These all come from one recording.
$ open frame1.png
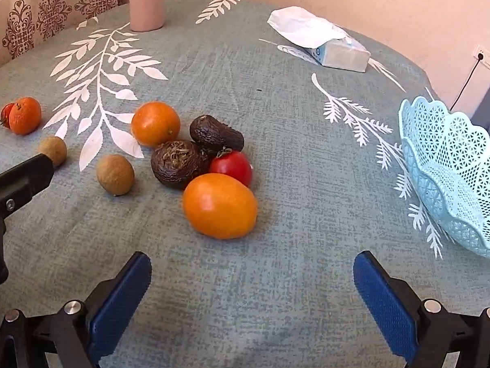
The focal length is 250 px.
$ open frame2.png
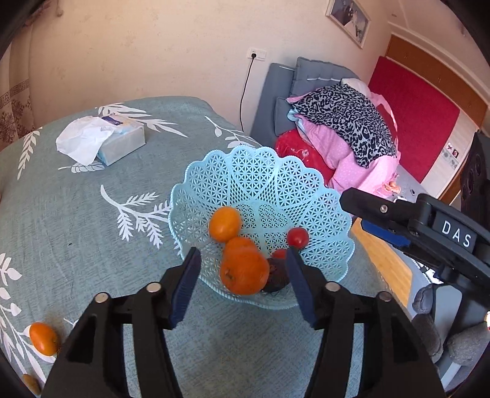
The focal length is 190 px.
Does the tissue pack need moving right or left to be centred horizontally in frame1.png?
left
